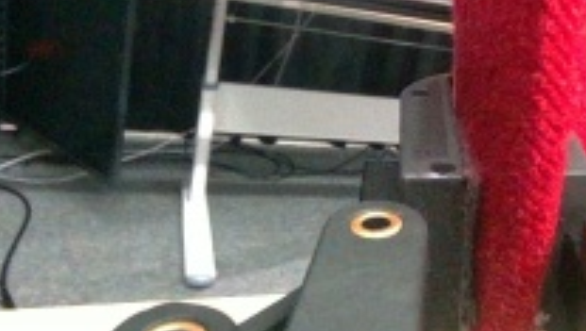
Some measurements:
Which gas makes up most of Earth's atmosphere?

Nitrogen

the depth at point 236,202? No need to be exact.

6 feet

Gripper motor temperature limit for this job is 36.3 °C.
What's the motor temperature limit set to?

The gripper motor temperature limit is 36.3 °C.

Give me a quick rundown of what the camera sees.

Red textured fabric hangs down the right side, next to dark gripper parts with copper-coloured rings at their pivots. Behind them is a pale metal leg or stand on a grey floor, with loose cables and dark panels further back. The image is a bit blurry.

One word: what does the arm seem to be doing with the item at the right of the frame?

Holding

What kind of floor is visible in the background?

It's a grey floor that looks like carpet.

